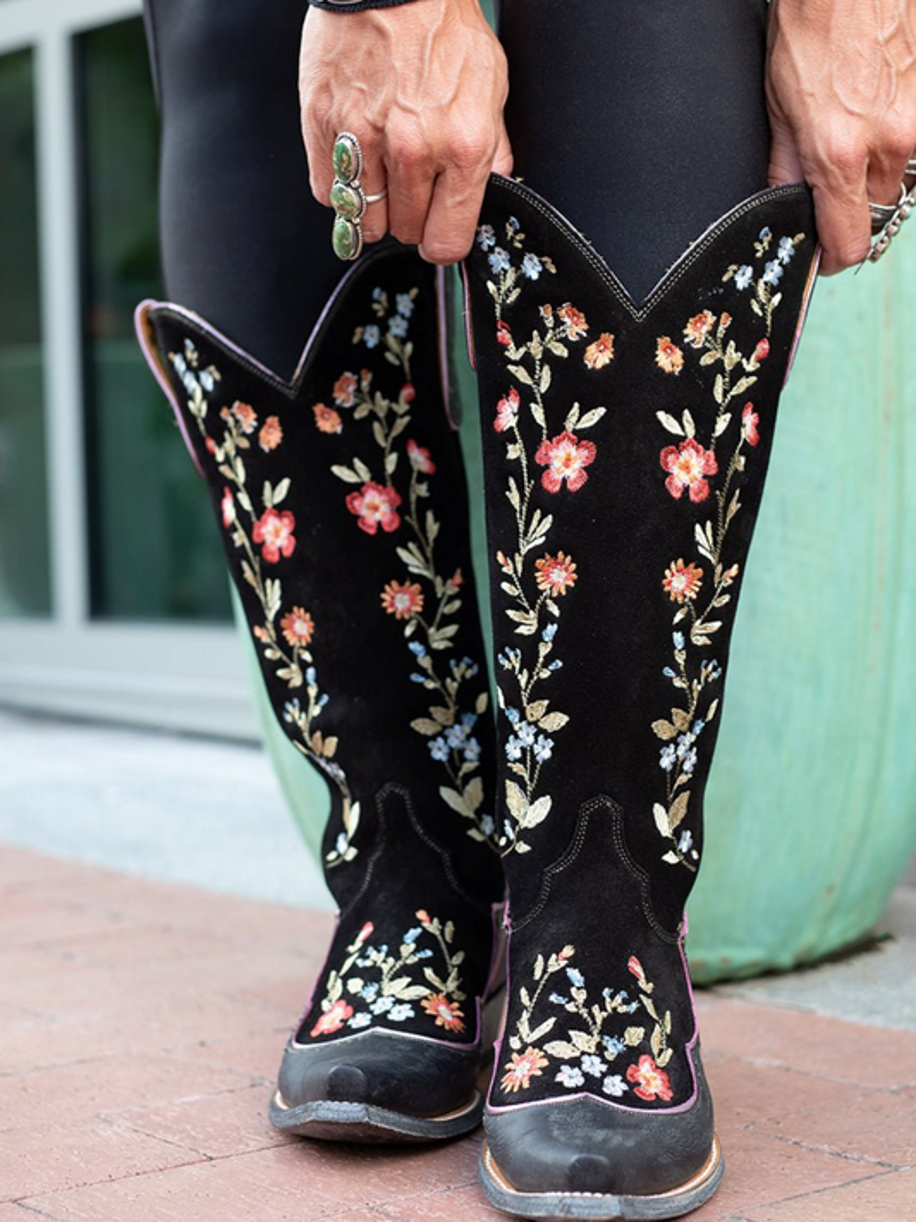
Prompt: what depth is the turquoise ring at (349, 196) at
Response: 1068 millimetres, roughly.

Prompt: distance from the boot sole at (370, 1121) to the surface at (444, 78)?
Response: Roughly 445 millimetres in a straight line.

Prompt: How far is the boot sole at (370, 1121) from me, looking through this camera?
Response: Approximately 1114 millimetres.

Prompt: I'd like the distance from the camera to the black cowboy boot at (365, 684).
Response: 1209 millimetres or so.

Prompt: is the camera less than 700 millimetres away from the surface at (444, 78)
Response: Nope

